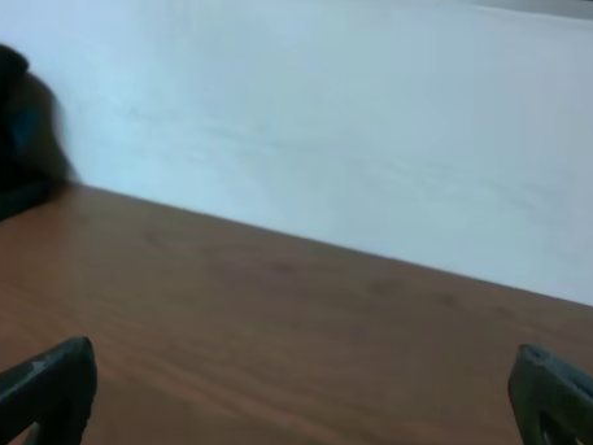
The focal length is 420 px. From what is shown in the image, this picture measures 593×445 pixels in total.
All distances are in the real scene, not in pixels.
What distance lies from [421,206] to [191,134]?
361 millimetres

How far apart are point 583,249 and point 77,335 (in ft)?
2.057

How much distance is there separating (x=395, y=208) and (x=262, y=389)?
0.336 metres

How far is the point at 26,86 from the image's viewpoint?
69.2 centimetres

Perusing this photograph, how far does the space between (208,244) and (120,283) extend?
14.2 cm

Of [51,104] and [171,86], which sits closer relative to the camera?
[171,86]

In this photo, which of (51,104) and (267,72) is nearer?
(267,72)

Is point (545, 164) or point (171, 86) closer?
point (545, 164)

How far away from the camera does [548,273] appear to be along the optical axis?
587mm

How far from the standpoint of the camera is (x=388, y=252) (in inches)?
25.12

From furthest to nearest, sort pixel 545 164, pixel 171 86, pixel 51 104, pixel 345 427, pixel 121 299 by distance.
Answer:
pixel 51 104
pixel 171 86
pixel 545 164
pixel 121 299
pixel 345 427

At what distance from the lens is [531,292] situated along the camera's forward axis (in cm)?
60.3

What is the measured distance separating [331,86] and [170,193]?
0.317 metres

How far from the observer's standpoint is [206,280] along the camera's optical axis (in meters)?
0.523

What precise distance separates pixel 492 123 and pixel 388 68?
15.2cm

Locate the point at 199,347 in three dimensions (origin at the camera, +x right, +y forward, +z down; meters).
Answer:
(-0.096, 0.418, 0.123)

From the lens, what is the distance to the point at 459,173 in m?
0.568

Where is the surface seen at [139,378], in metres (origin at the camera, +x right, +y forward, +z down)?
(-0.139, 0.373, 0.138)

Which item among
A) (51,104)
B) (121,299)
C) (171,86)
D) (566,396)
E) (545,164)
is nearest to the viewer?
(566,396)

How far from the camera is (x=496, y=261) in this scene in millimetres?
600

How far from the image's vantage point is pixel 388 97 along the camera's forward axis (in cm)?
55.6

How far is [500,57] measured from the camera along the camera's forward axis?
1.658ft

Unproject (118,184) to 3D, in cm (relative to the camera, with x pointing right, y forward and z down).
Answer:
(-30.1, 71.8, -6.4)
